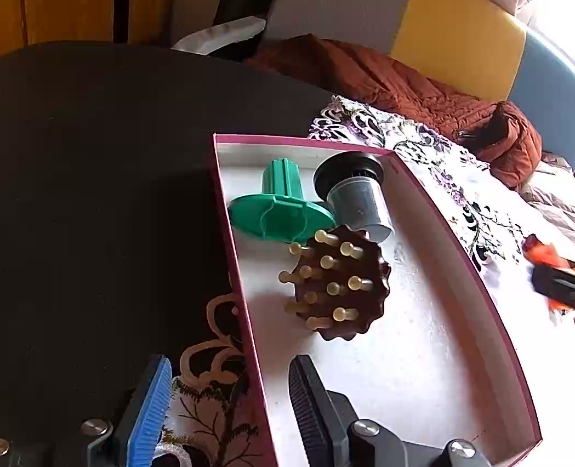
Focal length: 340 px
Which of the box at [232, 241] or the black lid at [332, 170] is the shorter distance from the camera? the box
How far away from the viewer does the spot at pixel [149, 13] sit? 1004 millimeters
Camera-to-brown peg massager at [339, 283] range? 171 millimeters
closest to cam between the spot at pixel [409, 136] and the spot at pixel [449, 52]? the spot at pixel [409, 136]
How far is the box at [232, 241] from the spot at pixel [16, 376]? 151 millimeters
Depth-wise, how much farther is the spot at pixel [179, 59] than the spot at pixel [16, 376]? 345 millimeters
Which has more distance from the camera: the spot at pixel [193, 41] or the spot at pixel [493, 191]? the spot at pixel [193, 41]
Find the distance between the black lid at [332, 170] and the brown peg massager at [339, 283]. 109 millimeters
